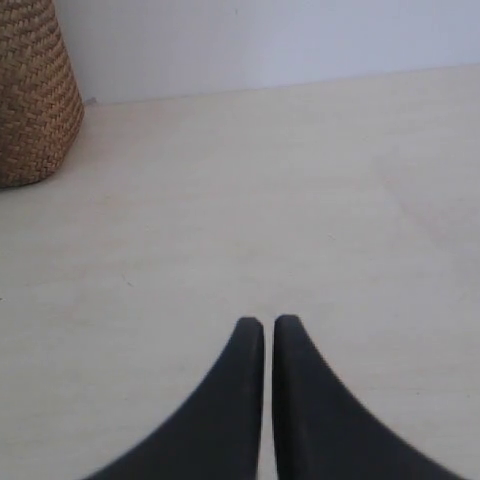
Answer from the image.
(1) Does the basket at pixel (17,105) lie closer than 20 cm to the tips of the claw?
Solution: no
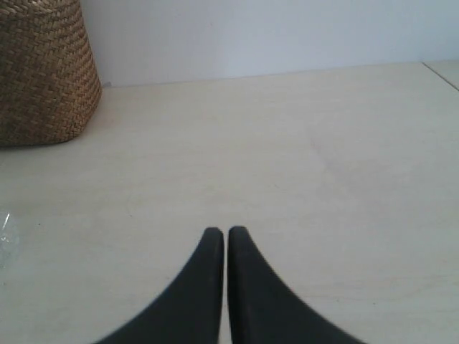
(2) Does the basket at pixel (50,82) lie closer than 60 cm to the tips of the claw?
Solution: yes
